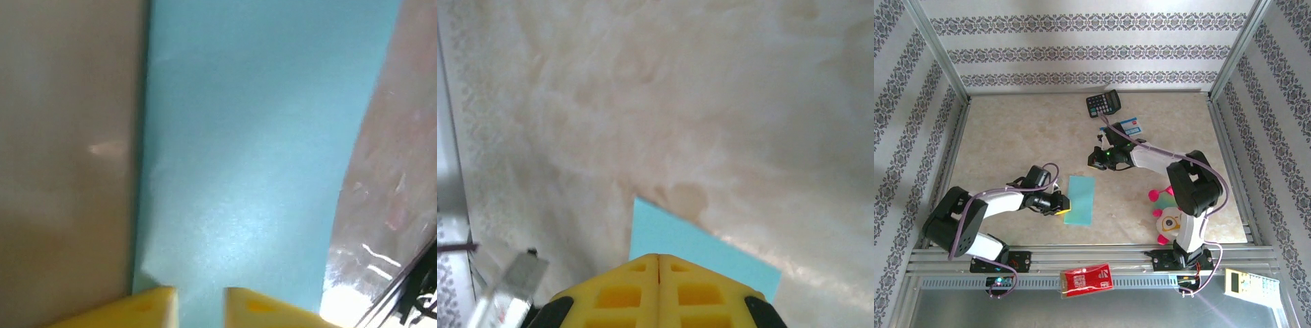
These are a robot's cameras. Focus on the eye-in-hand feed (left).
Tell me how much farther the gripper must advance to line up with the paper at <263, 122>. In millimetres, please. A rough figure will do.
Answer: That'd be 25 mm.
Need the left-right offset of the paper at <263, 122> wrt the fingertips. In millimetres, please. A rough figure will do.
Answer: Estimate: 16 mm right.
